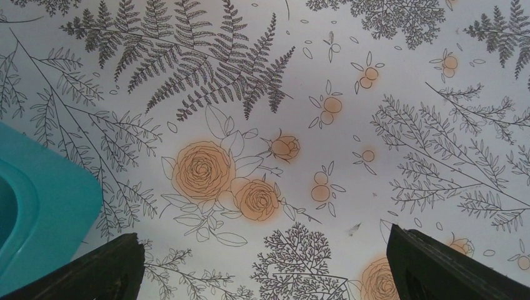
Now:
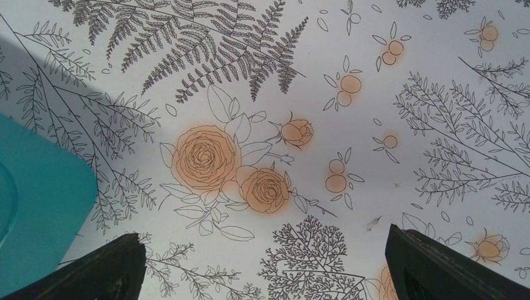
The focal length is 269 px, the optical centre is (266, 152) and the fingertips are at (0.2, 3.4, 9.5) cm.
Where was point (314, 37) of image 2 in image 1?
[300, 63]
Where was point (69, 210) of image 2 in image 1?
[78, 219]
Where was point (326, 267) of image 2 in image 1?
[312, 270]
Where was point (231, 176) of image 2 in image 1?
[226, 187]
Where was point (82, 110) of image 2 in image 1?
[90, 127]
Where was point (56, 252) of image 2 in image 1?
[63, 258]
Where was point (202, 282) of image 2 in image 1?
[198, 285]
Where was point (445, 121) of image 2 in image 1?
[416, 138]
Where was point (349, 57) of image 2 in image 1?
[331, 81]
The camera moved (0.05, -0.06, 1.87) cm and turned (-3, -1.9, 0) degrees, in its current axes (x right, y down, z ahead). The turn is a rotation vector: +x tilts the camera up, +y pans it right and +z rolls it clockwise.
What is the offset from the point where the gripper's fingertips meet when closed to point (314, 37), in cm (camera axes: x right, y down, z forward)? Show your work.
In image 1: (300, 63)
Lens distortion: small, but the parallax is too slight for a reliable depth
Estimated depth ≈ 16.6 cm
Right of the camera = (x - centre x) * depth / focal length = (314 - 266) * 16.6 / 269 = 3.0 cm
Down from the camera = (y - centre y) * depth / focal length = (37 - 152) * 16.6 / 269 = -7.1 cm
Offset = (right, down, depth) - fingertips = (3.0, -7.1, 16.6) - (0.2, 3.4, 9.5) = (2.8, -10.5, 7.1) cm
Between the fingers? no
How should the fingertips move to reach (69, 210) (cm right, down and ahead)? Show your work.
In image 1: (78, 219)
Lens distortion: small
Corrected for the turn = (78, 219) rotated by (3, 1.9, 0) degrees = (93, 203)
Parallax in x = 93 - 69 = 24 px
Pixels from centre = 93 - 266 = -173 px
Depth = (focal length * move right - pixels from centre * move ahead) / parallax = (269 * 0.05 - (-173) * 1.87) / 24 = (13.45 - (-323.51)) / 24 = 336.96 / 24 = 14.0 cm
Right of the camera = (x - centre x) * depth / focal length = (69 - 266) * 14.0 / 269 = -10.3 cm
Down from the camera = (y - centre y) * depth / focal length = (210 - 152) * 14.0 / 269 = 3.0 cm
Offset = (right, down, depth) - fingertips = (-10.3, 3.0, 14.0) - (0.2, 3.4, 9.5) = (-10.5, -0.4, 4.5) cm
Between the fingers? no
